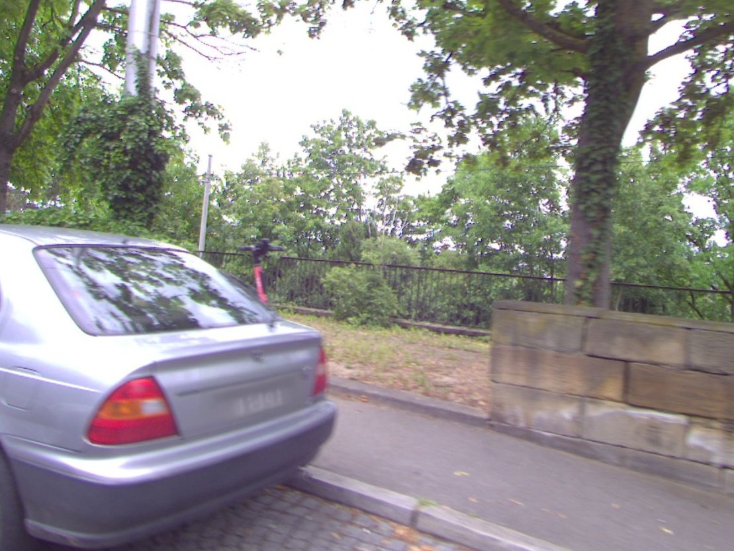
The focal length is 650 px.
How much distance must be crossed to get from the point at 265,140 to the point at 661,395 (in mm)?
33682

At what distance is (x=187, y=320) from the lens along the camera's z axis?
141 inches

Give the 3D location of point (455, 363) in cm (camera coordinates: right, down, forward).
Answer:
(105, 100, 780)

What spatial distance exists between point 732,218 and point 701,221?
143 centimetres

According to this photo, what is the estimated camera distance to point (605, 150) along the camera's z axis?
5.49 metres

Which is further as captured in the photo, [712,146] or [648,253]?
[648,253]

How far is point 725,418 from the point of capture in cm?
416

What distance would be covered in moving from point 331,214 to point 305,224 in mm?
7789

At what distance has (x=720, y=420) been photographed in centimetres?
419

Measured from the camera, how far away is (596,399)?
4.60 m

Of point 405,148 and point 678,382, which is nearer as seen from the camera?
point 678,382

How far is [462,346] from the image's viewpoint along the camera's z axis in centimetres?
958

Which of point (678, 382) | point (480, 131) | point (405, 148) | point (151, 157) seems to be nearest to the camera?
point (678, 382)

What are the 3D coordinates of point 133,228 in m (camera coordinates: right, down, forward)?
(-2.77, -0.54, 7.74)

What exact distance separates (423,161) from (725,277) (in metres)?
25.2

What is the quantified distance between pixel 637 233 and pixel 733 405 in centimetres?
2602

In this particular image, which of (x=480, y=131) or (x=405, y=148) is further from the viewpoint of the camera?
(x=405, y=148)

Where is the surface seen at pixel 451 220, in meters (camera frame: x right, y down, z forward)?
(4.20, -2.60, 32.21)

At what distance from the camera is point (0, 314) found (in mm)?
3105

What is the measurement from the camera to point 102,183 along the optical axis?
7.85 m

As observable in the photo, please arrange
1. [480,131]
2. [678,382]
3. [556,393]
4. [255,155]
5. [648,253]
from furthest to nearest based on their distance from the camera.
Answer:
[255,155] → [648,253] → [480,131] → [556,393] → [678,382]

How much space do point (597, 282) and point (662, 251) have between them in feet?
81.8

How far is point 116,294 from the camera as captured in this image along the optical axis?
428 centimetres
